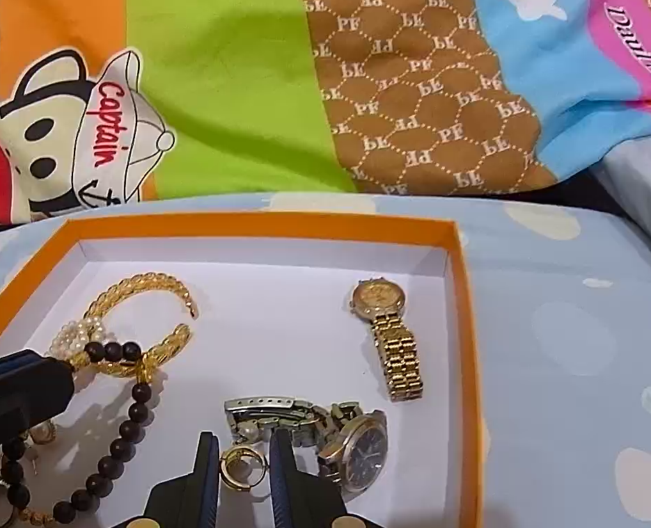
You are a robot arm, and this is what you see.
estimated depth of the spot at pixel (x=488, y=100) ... 0.27m
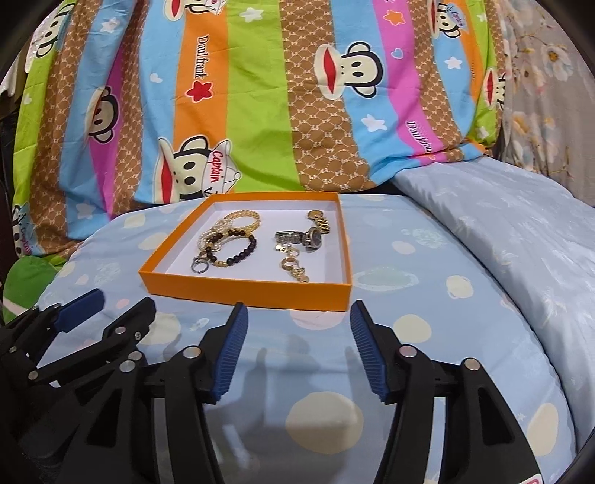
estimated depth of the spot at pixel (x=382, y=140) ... 0.47m
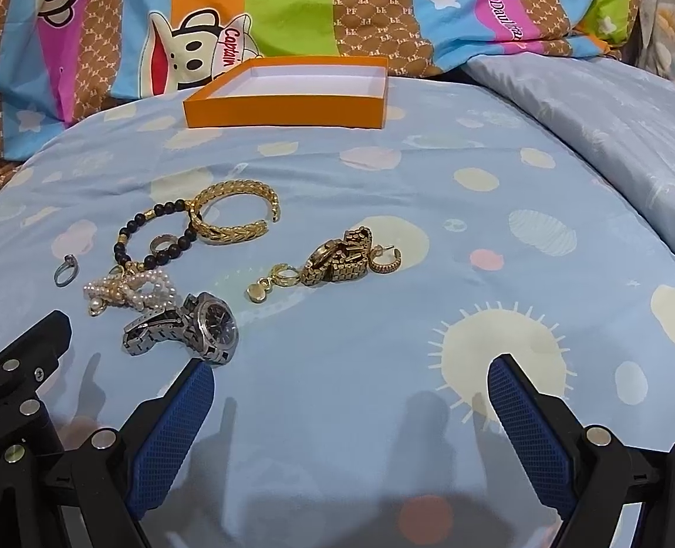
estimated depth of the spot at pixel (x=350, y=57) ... 0.45m
